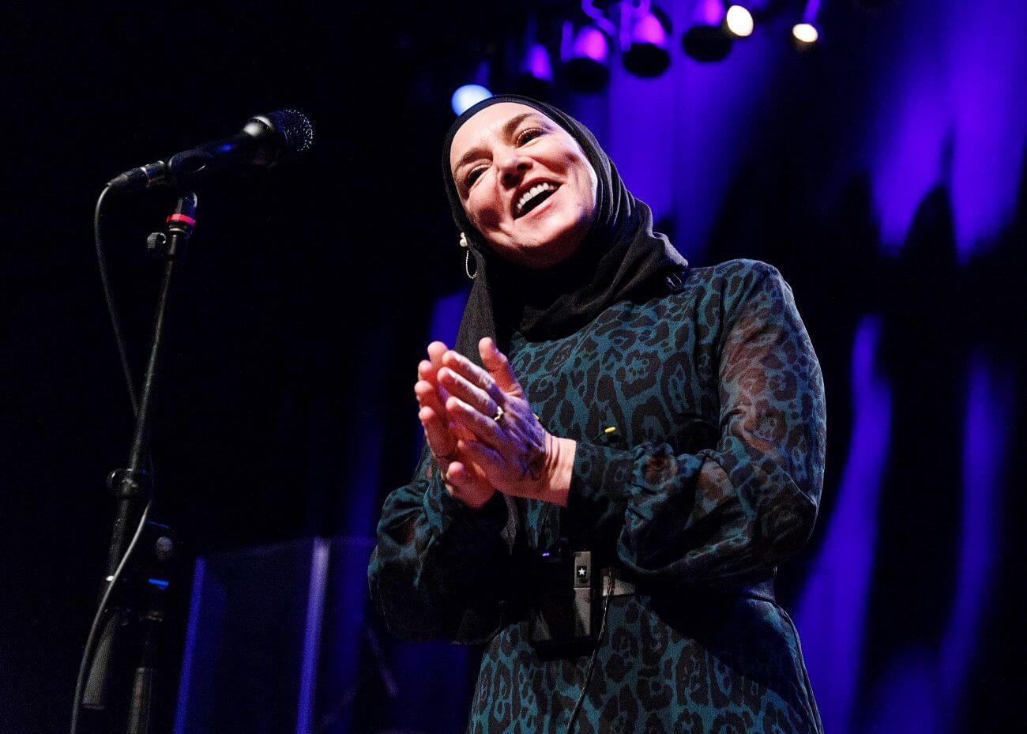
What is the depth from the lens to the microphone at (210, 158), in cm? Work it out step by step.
Edges: (109, 181), (314, 129)
Physical size parallel to the image plane ~ 38.3 cm
Size in pixels = sqrt((314 - 109)**2 + (181 - 129)**2) = 211 px
Focal length ~ 950 px
Distance = focal length * physical size / size in pixels = 950 * 38.3 / 211 = 172.4 cm
